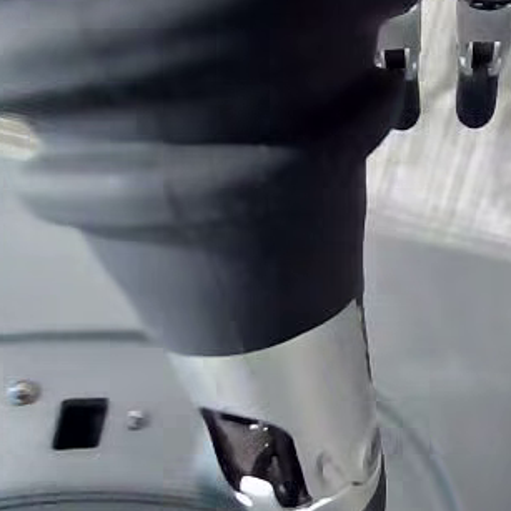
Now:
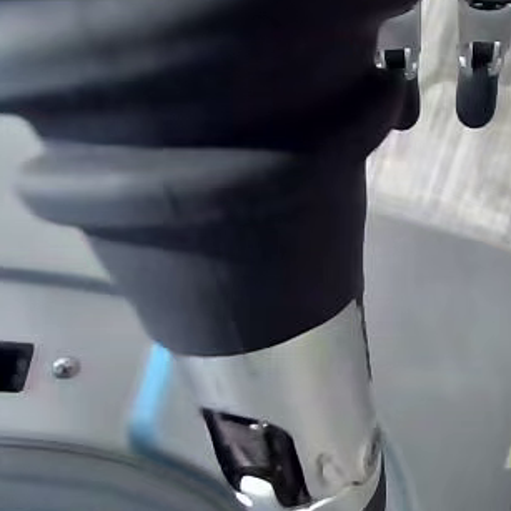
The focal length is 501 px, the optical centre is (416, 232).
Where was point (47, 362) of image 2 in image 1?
[120, 415]
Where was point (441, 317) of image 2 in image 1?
[483, 339]
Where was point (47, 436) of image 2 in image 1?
[121, 487]
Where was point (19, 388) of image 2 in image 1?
[96, 443]
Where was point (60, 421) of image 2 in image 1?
[134, 472]
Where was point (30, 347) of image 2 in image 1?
[105, 401]
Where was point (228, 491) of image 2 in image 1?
out of view
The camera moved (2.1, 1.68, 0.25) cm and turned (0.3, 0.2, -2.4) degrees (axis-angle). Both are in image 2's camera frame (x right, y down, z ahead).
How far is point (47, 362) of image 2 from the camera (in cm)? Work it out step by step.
Same point in image 1: (120, 415)
Lens distortion: small
Corrected for the turn = (120, 415) rotated by (-0.3, -0.2, 2.4) degrees = (110, 406)
Disparity in x = 110 - 47 = 63 px
Pixels from centre = 110 - 416 = -306 px
Depth = (focal length * move right - pixels from centre * move ahead) / disparity = (501 * 2.1 - (-306) * 0.25) / 63 = (1052.1 - (-76.5)) / 63 = 1128.6 / 63 = 17.9 cm
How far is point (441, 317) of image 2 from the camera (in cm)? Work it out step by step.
Same point in image 1: (483, 339)
Lens distortion: small
Corrected for the turn = (483, 339) rotated by (-0.3, -0.2, 2.4) degrees = (477, 344)
Disparity in x = 477 - 441 = 36 px
Pixels from centre = 477 - 416 = 61 px
Depth = (focal length * move right - pixels from centre * move ahead) / disparity = (501 * 2.1 - 61 * 0.25) / 36 = (1052.1 - 15.25) / 36 = 1036.85 / 36 = 28.8 cm
